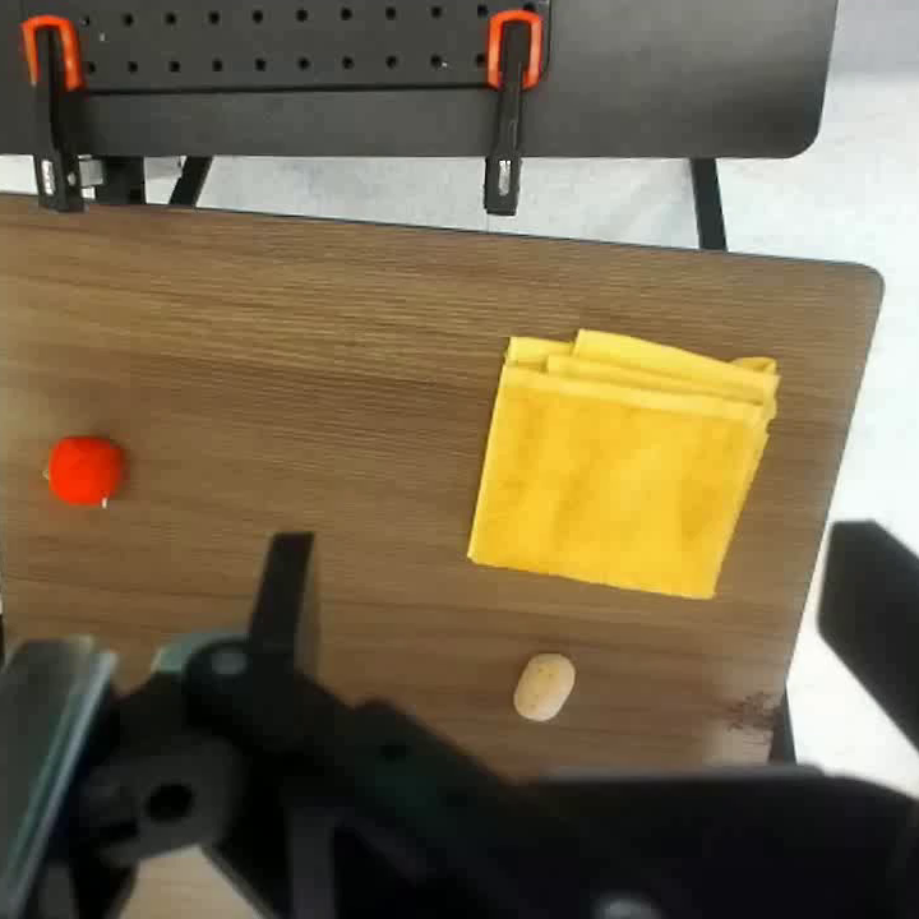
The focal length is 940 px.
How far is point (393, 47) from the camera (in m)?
0.589
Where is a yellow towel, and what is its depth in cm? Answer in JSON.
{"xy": [619, 478], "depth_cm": 67.8}
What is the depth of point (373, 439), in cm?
69.7
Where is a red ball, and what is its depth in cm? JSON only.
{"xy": [86, 472], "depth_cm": 68.6}
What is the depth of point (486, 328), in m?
0.660
